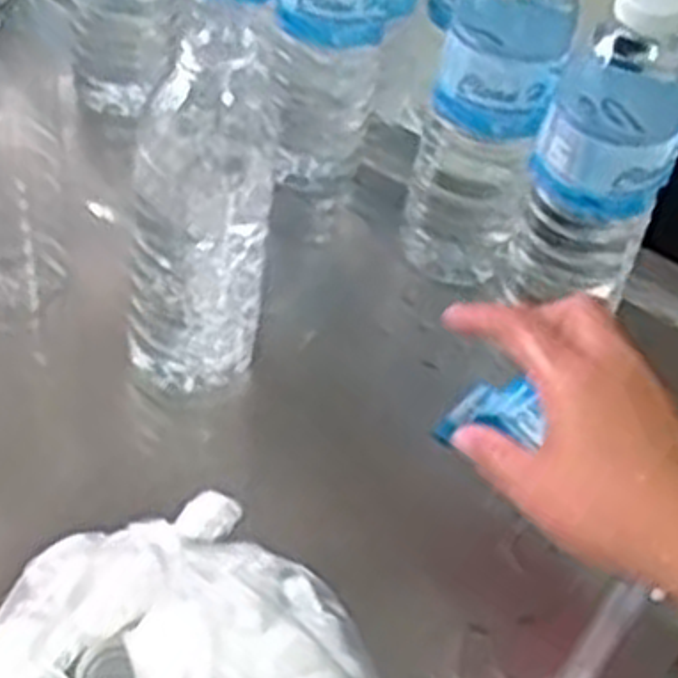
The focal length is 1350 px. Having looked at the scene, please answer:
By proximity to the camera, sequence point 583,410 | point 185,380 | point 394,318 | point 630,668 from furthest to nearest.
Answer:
point 394,318
point 185,380
point 630,668
point 583,410

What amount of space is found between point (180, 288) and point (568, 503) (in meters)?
0.208

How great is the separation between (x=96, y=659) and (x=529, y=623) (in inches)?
7.65

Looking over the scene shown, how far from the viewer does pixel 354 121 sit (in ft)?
2.583

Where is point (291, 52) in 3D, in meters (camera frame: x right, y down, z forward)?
(-0.025, -0.155, 0.727)

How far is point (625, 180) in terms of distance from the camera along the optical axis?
2.037 feet

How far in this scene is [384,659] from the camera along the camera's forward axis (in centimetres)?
58.7

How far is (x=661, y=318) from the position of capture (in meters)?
0.736

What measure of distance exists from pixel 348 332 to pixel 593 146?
6.84 inches

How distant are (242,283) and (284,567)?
132 millimetres

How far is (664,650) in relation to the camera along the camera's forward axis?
1.891ft

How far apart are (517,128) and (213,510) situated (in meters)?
0.238

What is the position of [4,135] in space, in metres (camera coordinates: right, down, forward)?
(-0.165, -0.100, 0.660)

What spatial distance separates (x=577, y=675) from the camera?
1.915 feet

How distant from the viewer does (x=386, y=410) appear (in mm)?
704

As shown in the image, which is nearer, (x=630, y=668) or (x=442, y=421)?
(x=630, y=668)

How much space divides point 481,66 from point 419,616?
0.259 metres

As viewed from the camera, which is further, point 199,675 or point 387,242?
point 387,242

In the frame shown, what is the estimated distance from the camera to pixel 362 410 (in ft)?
2.306

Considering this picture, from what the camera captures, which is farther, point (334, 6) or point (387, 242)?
point (387, 242)

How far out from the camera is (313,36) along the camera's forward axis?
70.3 cm

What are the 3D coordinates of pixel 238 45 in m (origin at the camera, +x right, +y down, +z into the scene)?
(-0.055, -0.161, 0.733)

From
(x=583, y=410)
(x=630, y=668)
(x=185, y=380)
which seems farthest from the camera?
(x=185, y=380)
